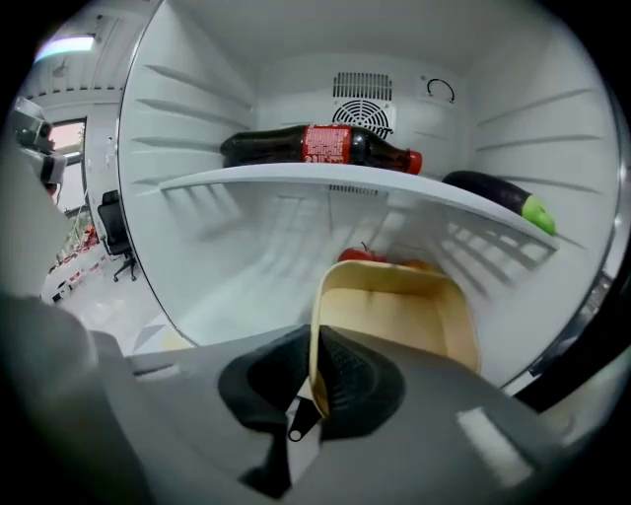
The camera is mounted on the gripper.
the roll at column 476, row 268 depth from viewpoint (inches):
no roll visible
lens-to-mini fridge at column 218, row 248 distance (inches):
7.8
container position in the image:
column 394, row 317
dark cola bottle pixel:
column 315, row 149
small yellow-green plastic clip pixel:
not in frame
